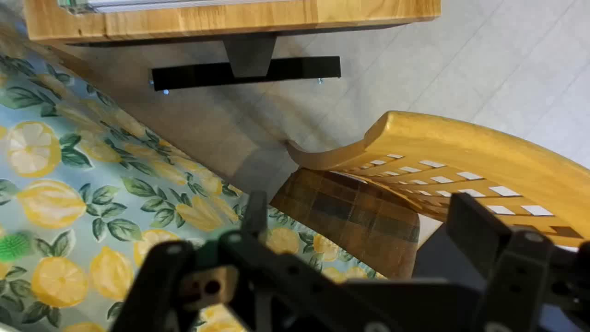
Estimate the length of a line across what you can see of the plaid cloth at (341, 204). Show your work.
True size ~ 40.4 cm
Edges: (292, 174), (416, 251)
Size in the image = sqrt((416 - 292)**2 + (251 - 174)**2) = 146 px
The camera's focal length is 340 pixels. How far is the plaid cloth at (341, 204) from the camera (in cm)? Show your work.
Depth = focal length * true size / size in the image = 340 * 40.4 / 146 = 94.1 cm
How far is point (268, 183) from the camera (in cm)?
130.2
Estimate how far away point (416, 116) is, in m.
0.339
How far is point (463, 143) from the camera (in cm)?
36.0
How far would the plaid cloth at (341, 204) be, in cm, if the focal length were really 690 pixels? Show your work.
Depth = focal length * true size / size in the image = 690 * 40.4 / 146 = 190.9 cm
